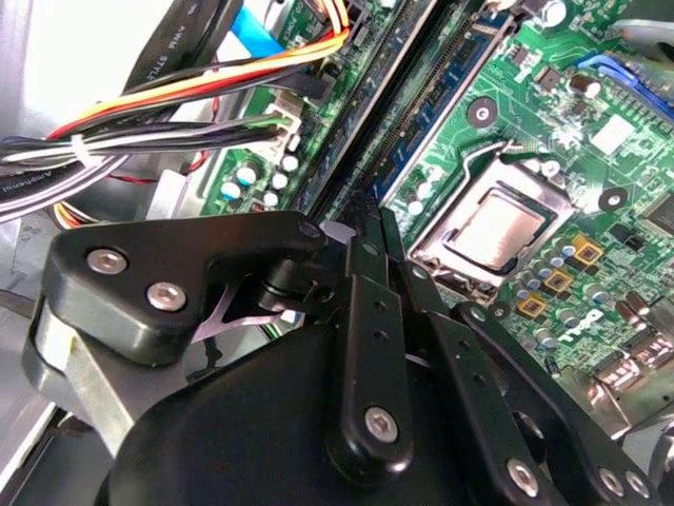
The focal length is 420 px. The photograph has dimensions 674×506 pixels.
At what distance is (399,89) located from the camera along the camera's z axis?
0.15 metres

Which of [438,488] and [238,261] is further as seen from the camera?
[238,261]

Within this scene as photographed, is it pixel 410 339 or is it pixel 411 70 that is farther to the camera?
pixel 411 70

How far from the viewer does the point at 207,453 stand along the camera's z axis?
56 millimetres

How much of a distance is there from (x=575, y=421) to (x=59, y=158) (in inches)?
5.73

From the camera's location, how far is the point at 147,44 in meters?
0.10

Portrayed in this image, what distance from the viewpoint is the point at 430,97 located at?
0.15 m

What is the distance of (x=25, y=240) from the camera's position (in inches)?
6.31

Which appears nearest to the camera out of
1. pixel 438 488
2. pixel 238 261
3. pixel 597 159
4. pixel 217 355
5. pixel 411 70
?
pixel 438 488

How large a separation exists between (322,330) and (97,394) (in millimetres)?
43

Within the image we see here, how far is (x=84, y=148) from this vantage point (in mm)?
111

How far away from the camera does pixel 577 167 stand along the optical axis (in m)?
0.17

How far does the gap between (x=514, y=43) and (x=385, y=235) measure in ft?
0.27

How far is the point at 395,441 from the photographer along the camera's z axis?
0.06 m

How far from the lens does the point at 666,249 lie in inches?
7.71

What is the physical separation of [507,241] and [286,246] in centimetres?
11.9

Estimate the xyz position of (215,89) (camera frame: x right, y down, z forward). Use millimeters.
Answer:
(-31, -42, 109)

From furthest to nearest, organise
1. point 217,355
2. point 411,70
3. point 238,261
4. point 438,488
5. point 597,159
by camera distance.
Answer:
point 217,355 > point 597,159 > point 411,70 > point 238,261 > point 438,488

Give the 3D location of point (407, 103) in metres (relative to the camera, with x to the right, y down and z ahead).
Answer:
(0.027, -0.054, 0.156)

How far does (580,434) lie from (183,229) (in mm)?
98

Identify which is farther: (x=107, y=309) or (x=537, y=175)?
(x=537, y=175)

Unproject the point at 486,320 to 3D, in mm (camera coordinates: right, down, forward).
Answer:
(44, 21, 122)

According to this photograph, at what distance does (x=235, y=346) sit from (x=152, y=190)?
0.336 feet
